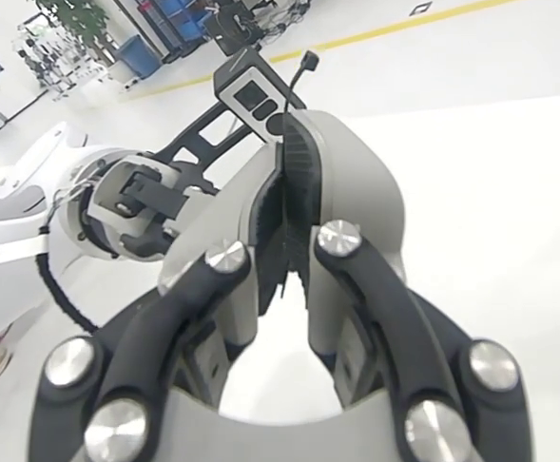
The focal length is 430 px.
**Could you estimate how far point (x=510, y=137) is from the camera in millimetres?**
455 millimeters.

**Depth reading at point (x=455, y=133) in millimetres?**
509 millimeters.

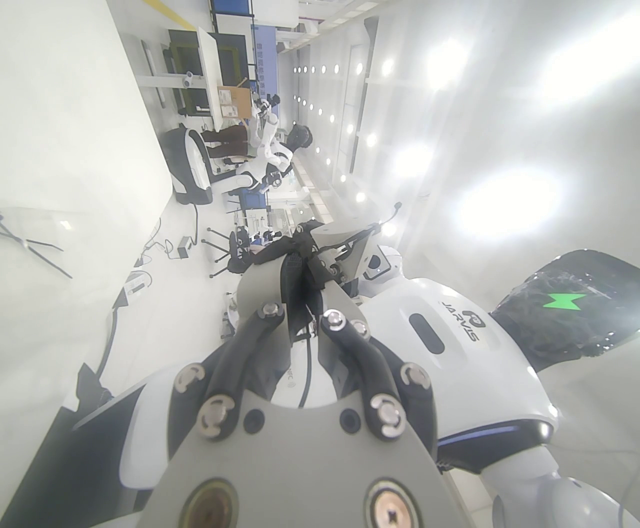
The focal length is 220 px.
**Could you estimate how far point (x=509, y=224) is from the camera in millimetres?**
3033 millimeters.

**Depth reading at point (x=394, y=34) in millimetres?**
3961 millimeters.

